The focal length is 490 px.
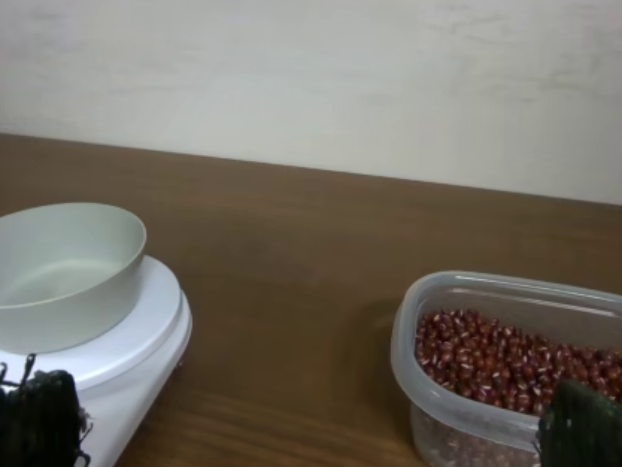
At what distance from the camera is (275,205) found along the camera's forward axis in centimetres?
55.0

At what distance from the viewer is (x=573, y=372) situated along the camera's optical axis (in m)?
0.271

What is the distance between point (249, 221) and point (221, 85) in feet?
0.698

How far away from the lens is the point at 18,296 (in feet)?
1.094

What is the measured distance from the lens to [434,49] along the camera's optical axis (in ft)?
1.767

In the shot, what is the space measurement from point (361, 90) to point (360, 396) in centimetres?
38.5

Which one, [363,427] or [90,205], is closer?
[363,427]

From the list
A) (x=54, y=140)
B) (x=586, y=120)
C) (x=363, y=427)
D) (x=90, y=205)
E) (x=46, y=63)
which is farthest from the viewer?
(x=54, y=140)

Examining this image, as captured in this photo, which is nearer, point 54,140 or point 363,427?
point 363,427

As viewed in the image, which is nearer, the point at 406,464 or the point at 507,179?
the point at 406,464

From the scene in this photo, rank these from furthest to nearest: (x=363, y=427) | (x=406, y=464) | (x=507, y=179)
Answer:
(x=507, y=179) > (x=363, y=427) > (x=406, y=464)

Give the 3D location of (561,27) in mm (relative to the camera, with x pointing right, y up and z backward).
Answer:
(264, 217, -497)

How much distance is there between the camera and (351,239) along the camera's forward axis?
0.490 meters

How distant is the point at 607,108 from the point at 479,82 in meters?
0.141

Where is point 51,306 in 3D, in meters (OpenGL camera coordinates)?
(-0.138, -0.039, -0.260)

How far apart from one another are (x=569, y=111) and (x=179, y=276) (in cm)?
45.4

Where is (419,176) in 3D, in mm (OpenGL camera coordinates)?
(139, 72, -614)

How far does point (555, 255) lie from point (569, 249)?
2.1 centimetres

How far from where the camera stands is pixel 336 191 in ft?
1.920

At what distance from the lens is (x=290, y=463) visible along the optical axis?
27.4 centimetres

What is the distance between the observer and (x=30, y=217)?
1.128 ft

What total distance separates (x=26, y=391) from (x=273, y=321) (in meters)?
0.300

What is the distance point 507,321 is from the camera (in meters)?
0.305
